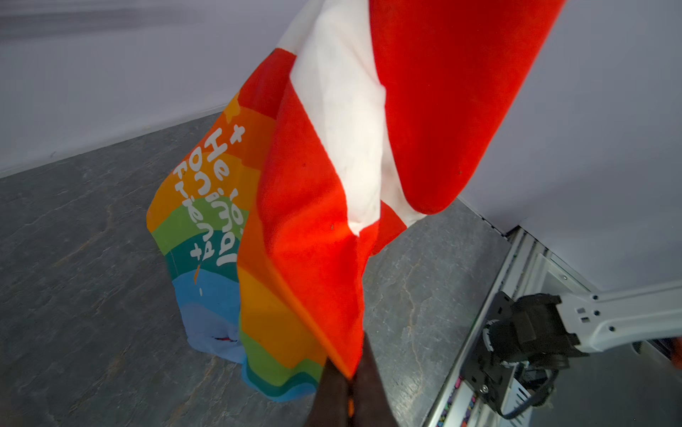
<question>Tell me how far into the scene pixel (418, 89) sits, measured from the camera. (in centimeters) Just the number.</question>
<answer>9.0</answer>
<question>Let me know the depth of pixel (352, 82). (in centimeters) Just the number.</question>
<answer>7.8</answer>
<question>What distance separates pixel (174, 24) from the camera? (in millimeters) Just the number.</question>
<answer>455</answer>
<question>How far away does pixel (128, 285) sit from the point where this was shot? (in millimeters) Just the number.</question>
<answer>349</answer>
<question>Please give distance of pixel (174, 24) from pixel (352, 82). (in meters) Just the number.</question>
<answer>0.578</answer>
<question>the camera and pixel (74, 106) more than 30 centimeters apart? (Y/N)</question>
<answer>Y</answer>
